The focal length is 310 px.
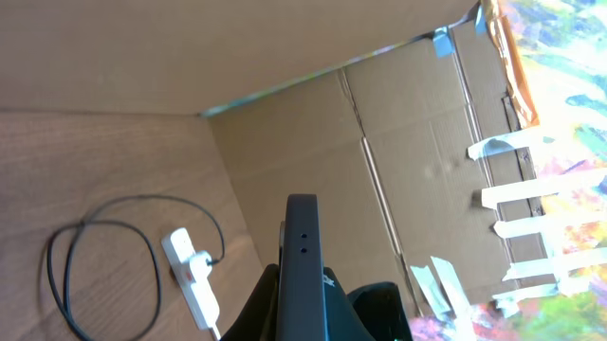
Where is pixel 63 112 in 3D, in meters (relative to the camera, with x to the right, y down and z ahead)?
(-0.379, -0.092, 0.479)

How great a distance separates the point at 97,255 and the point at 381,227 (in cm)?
72.8

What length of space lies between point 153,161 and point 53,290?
31.7 cm

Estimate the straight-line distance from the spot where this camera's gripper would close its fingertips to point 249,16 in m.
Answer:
0.39

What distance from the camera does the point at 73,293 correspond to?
0.41 metres

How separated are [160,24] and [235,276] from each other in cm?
66.6

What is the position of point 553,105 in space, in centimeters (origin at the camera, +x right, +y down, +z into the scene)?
(67.8, -17.8, 83.0)

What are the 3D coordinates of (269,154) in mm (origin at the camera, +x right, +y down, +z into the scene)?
(-107, -50, 957)

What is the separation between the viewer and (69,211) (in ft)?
1.44

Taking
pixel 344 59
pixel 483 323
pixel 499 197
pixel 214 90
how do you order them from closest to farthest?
pixel 214 90, pixel 344 59, pixel 499 197, pixel 483 323

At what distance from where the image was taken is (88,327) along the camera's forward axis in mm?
412

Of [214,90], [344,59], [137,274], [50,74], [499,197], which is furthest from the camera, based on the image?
[499,197]

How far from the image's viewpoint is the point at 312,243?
3.43 inches

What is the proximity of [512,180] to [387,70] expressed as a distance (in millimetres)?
474

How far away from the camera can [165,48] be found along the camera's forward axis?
40.2 cm

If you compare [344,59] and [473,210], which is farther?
[473,210]

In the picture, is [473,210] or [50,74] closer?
[50,74]

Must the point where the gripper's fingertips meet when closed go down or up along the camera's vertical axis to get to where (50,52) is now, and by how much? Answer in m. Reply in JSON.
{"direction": "up", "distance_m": 0.156}

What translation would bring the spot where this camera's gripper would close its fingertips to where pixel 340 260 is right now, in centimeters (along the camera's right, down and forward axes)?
(11.6, 24.7, 87.7)

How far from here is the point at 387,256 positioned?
0.95m

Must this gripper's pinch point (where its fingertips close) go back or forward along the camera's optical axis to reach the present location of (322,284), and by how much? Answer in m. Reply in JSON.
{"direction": "back", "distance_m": 0.020}

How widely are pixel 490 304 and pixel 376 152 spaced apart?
23.06 inches

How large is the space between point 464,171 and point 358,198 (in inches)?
12.21

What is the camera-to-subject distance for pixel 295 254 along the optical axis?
0.275 ft

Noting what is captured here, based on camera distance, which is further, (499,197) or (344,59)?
(499,197)

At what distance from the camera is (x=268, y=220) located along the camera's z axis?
3.252 ft

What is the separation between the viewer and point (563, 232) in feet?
2.85
